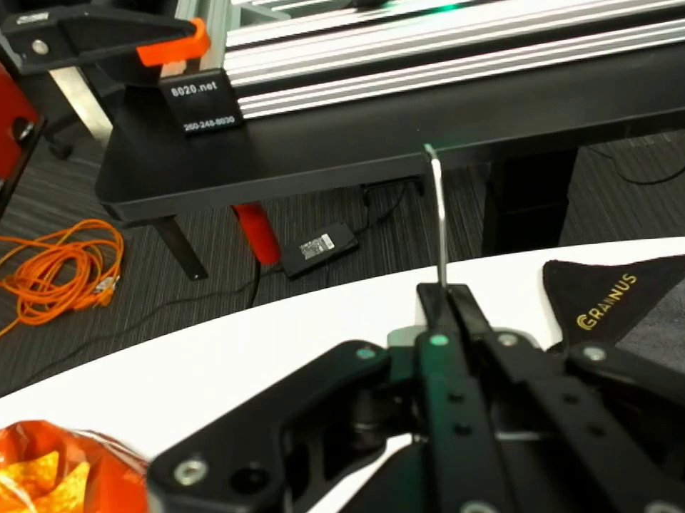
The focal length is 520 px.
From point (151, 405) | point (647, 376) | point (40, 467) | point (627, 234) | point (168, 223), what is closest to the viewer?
point (647, 376)

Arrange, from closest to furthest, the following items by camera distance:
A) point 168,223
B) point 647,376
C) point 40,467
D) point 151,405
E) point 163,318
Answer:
point 647,376 < point 40,467 < point 151,405 < point 168,223 < point 163,318

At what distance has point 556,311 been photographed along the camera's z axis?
302mm

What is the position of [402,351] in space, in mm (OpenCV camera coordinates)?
(15, 24, 133)

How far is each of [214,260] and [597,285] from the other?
1203 millimetres

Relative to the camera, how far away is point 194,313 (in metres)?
1.318

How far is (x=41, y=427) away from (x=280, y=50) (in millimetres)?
249

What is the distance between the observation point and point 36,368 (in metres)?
1.286

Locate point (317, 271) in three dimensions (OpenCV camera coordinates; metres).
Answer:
(-0.061, 0.036, 1.289)

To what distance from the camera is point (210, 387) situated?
316 millimetres

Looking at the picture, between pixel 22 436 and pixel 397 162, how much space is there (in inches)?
9.93

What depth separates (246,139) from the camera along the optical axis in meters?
0.308

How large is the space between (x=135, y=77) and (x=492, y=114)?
23.0 centimetres

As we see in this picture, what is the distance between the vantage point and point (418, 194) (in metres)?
1.381

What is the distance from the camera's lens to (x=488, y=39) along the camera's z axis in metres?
0.289

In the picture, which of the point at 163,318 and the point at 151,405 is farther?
the point at 163,318

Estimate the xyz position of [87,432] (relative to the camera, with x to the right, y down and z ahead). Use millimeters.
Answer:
(-143, 99, 294)

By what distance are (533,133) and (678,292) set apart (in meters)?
0.130

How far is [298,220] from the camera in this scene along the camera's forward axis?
141.1 cm

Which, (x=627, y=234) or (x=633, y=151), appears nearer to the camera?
(x=627, y=234)

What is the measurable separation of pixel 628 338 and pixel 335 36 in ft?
0.761

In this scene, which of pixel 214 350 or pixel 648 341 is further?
pixel 214 350

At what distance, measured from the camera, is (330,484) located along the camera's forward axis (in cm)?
11.2
